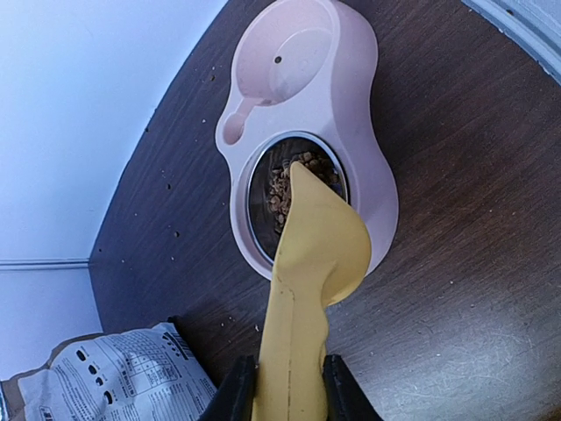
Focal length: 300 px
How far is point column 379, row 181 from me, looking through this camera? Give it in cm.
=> Measured from the camera, point column 379, row 181 is 22.1 centimeters away.
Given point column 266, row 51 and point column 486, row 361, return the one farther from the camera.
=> In this photo, of point column 266, row 51 and point column 486, row 361, the more distant one is point column 266, row 51.
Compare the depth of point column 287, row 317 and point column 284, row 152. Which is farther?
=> In this photo, of point column 287, row 317 and point column 284, row 152, the more distant one is point column 284, row 152.
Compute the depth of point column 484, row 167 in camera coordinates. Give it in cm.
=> Along the camera's viewing axis, point column 484, row 167 is 19.1 centimeters out.
